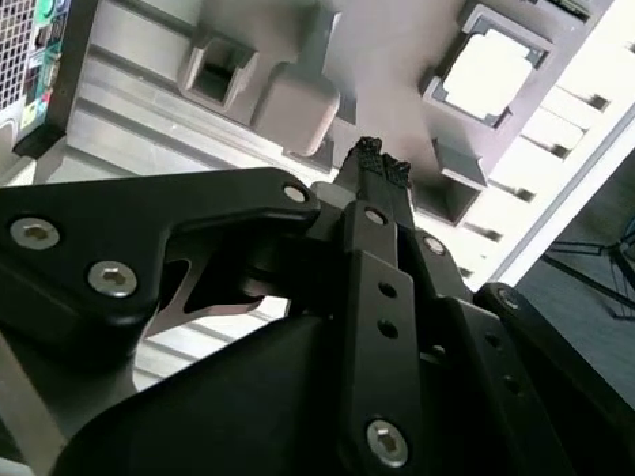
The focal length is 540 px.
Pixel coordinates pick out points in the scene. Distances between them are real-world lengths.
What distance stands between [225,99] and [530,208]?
235 mm

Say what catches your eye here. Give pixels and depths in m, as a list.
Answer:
- cpu [492,75]: 0.318 m

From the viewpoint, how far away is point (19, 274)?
0.227ft

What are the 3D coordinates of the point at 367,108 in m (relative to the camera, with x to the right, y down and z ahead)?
(0.033, -0.085, 0.351)

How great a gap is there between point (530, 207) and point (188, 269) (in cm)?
34.8

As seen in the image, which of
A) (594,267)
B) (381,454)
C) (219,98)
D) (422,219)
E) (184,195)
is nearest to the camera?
(381,454)

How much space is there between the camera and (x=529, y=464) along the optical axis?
7.0cm

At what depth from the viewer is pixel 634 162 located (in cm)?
126.7

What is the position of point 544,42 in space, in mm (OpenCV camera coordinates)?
(134, -115, 309)

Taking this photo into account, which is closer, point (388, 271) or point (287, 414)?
point (287, 414)

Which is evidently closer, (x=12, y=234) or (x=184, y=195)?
(x=12, y=234)

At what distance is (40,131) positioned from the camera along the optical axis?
1.147 ft

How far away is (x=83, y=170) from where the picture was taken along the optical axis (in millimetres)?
398

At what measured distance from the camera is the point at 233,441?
0.064m

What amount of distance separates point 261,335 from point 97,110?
339mm

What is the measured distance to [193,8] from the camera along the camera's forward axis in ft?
1.076

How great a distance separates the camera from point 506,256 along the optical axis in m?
0.420

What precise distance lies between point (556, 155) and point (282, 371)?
1.150 ft
